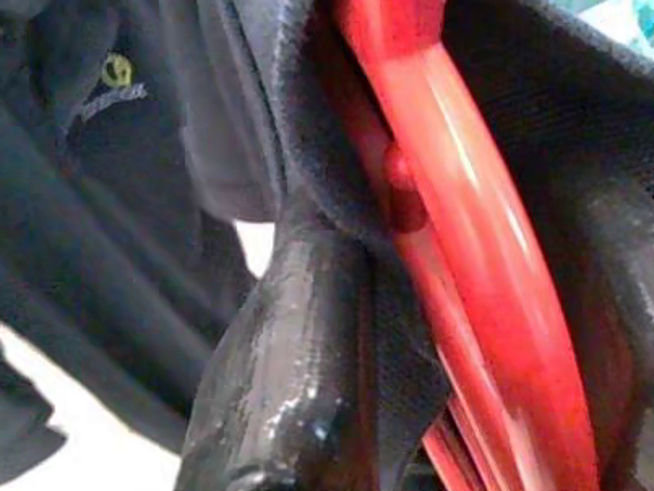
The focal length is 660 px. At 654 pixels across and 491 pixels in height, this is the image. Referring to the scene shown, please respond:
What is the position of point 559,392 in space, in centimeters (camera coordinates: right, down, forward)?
(2.1, 1.3, 5.7)

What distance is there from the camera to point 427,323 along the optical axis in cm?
7.3

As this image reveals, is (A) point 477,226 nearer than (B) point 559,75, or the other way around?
(A) point 477,226

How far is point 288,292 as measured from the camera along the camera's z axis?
0.065 metres

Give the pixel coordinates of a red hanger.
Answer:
(468, 273)

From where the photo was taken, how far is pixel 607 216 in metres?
0.067

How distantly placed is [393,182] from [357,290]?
0.46 inches

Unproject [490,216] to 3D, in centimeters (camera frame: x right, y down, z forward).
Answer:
(1.4, -0.3, 5.5)

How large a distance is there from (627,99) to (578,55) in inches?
0.42

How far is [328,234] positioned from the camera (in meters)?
0.071

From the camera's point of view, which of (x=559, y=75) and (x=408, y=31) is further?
(x=559, y=75)

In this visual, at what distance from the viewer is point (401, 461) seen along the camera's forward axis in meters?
0.101

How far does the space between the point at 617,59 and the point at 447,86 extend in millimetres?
30

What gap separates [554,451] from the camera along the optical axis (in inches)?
2.33

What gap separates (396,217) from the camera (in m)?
0.069

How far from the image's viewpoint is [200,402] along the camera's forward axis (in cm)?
6.4
